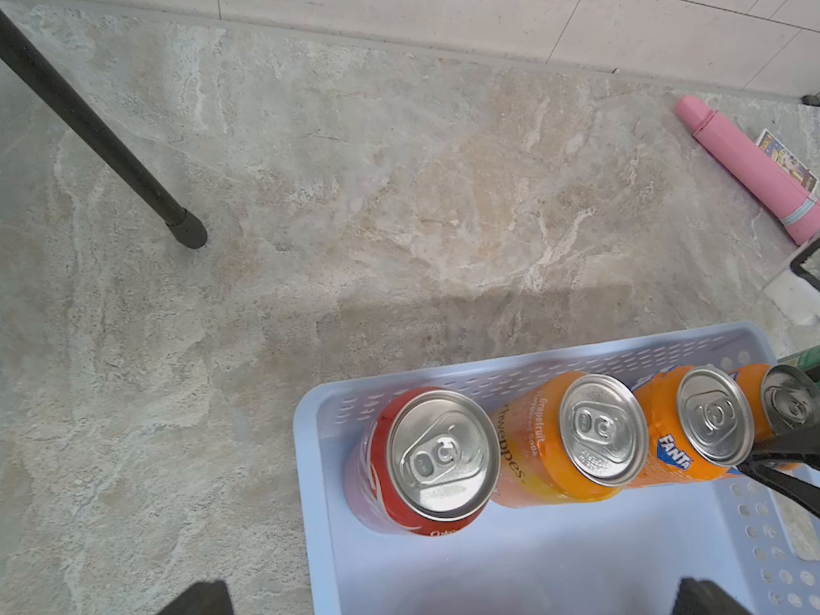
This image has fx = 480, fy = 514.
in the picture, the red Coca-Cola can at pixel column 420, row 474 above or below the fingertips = above
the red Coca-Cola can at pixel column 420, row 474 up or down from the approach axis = down
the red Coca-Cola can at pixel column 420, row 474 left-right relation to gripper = left
